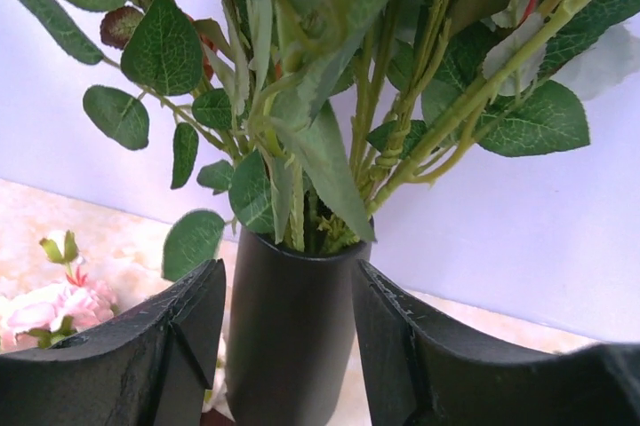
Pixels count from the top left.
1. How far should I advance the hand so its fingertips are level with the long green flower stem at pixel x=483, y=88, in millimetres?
41 mm
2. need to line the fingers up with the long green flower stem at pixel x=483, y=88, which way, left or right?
right
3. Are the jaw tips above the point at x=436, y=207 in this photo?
no
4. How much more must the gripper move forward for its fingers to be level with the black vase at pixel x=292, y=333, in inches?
0.6 in
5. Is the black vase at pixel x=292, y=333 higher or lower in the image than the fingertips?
lower
